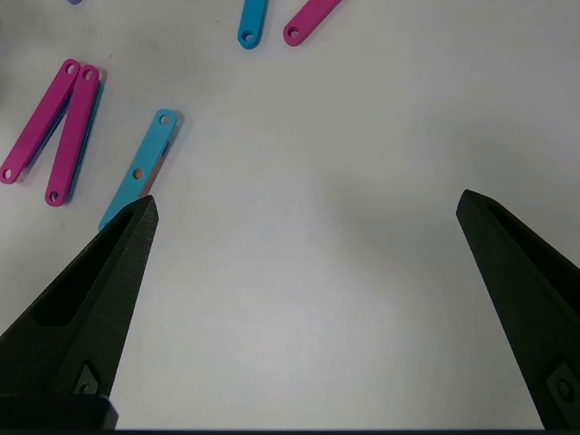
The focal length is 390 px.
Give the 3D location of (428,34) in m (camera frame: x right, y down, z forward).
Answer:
(0.105, -0.139, 0.304)

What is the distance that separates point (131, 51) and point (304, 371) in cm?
31.1

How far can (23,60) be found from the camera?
37.2 cm

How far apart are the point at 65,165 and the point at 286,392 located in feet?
0.87

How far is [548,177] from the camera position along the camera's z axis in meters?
0.28

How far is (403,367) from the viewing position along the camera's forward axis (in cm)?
27.5

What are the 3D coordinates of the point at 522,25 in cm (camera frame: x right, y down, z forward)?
(16.9, -14.0, 29.2)

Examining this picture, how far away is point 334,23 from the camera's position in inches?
12.54

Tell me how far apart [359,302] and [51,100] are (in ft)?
1.04

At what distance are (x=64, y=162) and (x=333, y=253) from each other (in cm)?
24.5

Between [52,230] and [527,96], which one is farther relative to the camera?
[52,230]

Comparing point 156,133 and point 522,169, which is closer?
point 522,169

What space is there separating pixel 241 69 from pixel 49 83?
0.624 ft

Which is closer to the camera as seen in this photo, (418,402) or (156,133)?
(418,402)

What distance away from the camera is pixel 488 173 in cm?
28.3

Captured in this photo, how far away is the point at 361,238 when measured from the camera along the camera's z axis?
293 millimetres

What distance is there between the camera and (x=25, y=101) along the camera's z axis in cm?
36.6

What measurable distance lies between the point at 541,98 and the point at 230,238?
0.25 m

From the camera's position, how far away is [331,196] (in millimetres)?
301

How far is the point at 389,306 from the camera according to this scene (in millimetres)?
282

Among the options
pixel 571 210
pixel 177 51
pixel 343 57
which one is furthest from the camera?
pixel 177 51

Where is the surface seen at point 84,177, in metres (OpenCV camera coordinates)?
(-0.184, -0.035, 0.344)

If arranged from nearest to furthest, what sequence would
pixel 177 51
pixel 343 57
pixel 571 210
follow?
pixel 571 210 → pixel 343 57 → pixel 177 51
